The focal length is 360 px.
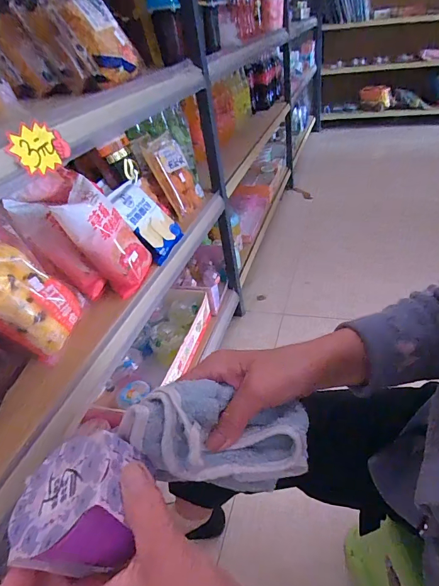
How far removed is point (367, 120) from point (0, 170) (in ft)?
8.746

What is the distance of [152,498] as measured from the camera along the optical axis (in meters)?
0.218

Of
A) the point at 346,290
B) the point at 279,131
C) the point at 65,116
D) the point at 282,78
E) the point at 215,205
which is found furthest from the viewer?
the point at 279,131

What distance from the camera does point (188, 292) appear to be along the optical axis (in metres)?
1.033

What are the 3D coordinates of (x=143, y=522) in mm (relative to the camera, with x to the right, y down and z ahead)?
(-44, 134, 211)

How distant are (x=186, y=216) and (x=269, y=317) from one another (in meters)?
0.465

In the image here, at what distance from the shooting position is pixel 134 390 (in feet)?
2.586

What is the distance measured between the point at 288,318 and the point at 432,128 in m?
2.039

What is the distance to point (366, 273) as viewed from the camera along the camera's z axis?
5.375 ft

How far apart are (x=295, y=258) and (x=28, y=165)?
124.5 centimetres

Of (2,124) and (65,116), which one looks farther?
(65,116)

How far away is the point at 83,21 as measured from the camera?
61.4cm

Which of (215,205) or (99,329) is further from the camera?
(215,205)

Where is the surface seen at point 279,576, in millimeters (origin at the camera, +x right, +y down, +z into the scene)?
(113, 527, 644)

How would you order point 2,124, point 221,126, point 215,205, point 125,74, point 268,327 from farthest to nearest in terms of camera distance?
1. point 221,126
2. point 268,327
3. point 215,205
4. point 125,74
5. point 2,124

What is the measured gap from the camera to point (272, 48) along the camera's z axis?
158.1 centimetres

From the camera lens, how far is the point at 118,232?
647 millimetres

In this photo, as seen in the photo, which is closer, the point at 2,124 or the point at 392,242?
the point at 2,124

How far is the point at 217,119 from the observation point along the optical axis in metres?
1.319

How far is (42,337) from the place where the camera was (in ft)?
1.843

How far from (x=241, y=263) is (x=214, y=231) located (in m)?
0.166

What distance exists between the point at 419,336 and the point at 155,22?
88.5 centimetres

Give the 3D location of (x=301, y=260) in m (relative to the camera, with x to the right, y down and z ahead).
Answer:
(0.362, -0.140, 1.557)
